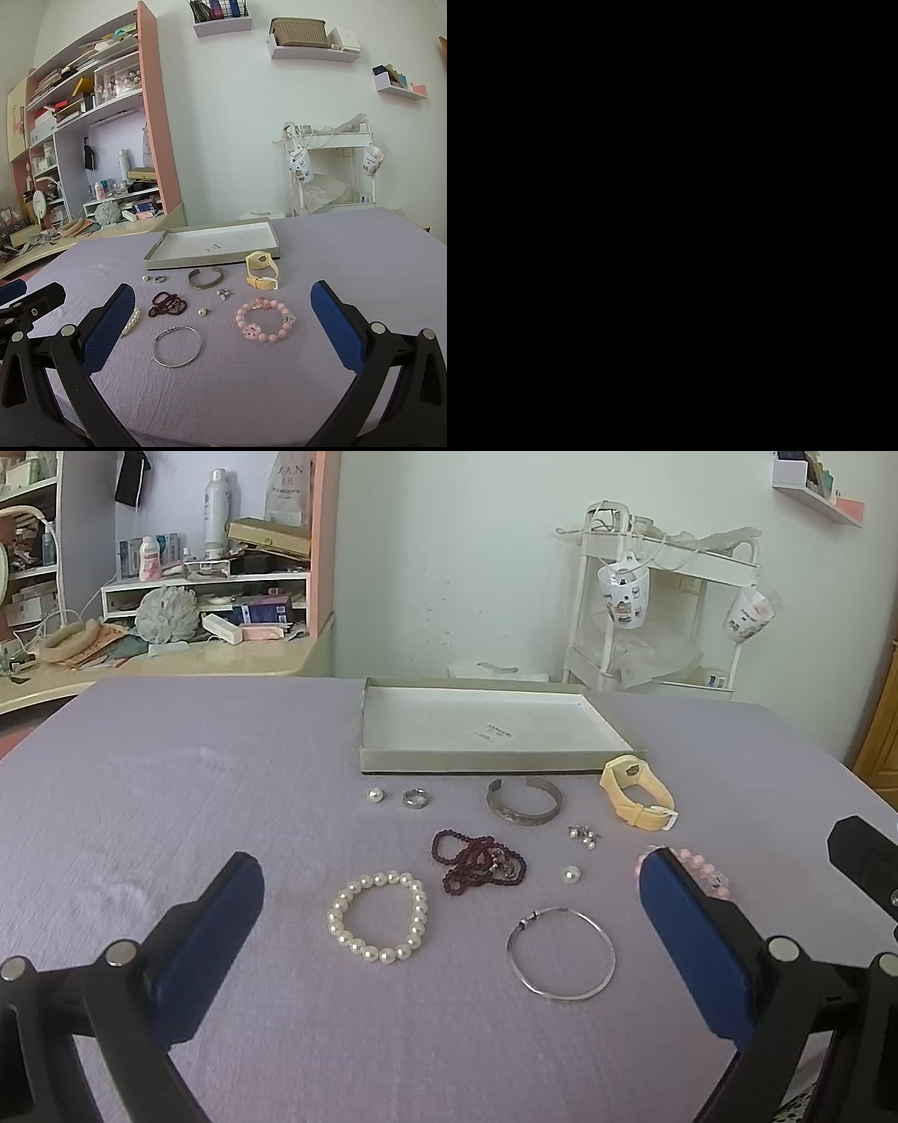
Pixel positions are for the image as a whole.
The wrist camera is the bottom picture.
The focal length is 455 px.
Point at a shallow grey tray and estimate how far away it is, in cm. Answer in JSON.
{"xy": [494, 758], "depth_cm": 42.7}
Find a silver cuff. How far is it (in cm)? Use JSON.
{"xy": [523, 801], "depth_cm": 40.4}
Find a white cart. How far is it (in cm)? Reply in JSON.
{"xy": [663, 605], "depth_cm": 112.9}
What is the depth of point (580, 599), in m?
1.039
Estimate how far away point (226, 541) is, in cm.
82.4
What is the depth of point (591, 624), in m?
0.985
